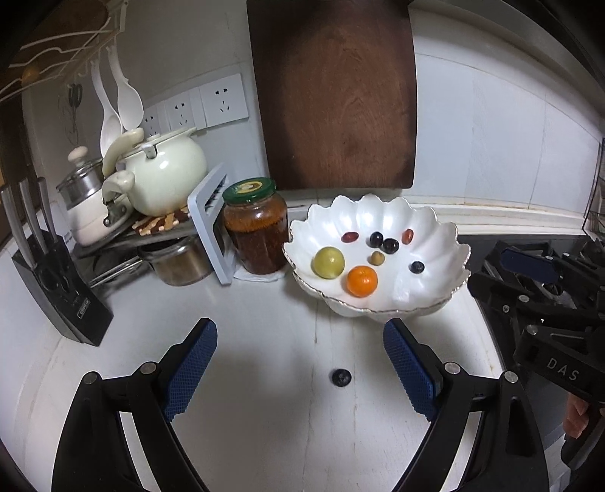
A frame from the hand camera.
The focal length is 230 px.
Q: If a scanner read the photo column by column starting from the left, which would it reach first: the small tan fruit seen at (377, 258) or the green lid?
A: The green lid.
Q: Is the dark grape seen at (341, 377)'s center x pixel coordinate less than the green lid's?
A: No.
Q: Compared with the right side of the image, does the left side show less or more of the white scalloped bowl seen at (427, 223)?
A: Less.
